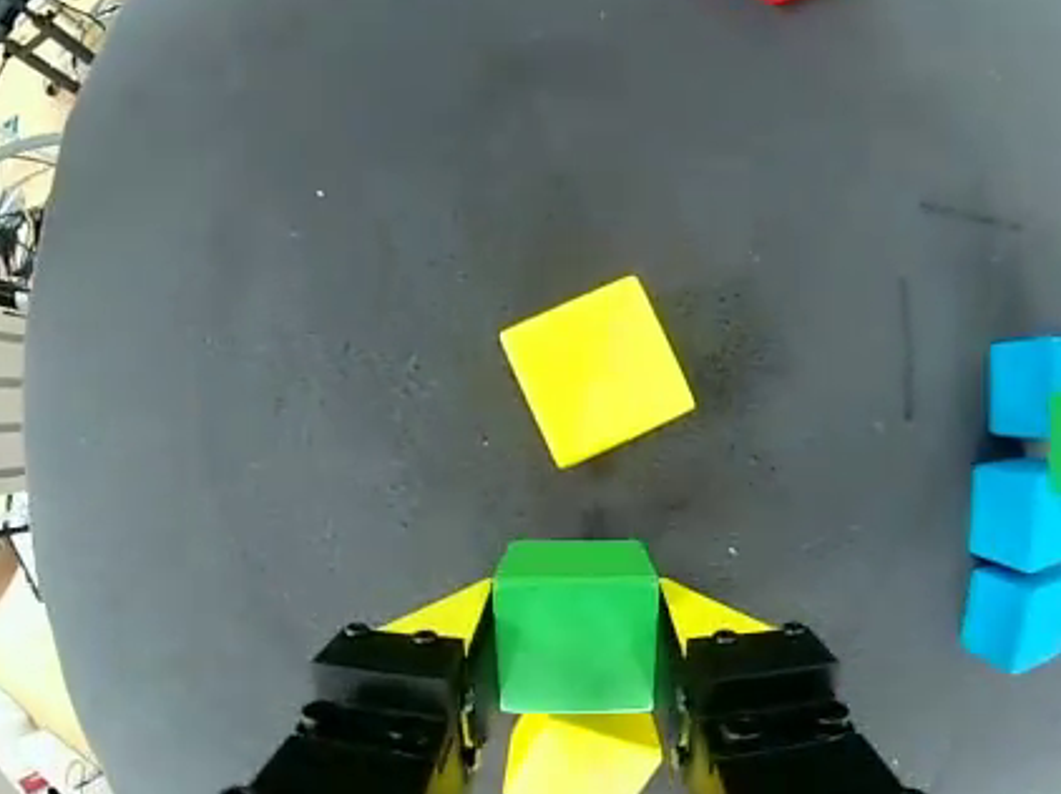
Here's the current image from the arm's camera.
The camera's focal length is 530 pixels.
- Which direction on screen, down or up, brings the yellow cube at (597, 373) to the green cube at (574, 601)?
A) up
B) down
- B
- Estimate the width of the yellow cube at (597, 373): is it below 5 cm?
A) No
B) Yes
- B
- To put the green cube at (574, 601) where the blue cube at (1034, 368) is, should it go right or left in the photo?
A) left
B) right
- B
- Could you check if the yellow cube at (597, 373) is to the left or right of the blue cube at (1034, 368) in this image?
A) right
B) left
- B
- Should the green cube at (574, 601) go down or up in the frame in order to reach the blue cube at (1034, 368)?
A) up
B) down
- A
